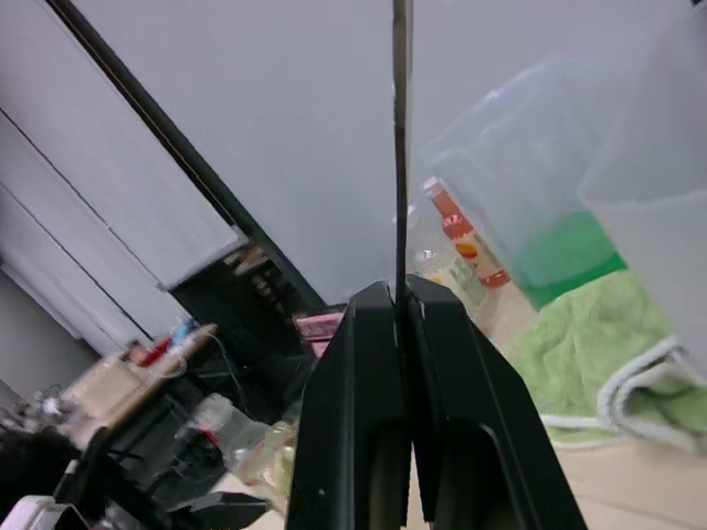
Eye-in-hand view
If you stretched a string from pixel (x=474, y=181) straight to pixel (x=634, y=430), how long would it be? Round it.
Approx. 11 inches
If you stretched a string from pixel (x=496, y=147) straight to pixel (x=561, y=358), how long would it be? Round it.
Approx. 9 inches
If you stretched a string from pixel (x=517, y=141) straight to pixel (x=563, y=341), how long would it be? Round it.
Approx. 8 inches
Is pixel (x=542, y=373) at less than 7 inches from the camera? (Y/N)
N
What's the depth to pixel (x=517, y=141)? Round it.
Approx. 18 inches
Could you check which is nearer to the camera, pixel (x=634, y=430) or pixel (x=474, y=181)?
Pixel (x=634, y=430)
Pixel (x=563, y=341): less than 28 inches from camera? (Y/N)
Y
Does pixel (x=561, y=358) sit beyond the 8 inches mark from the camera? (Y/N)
Y
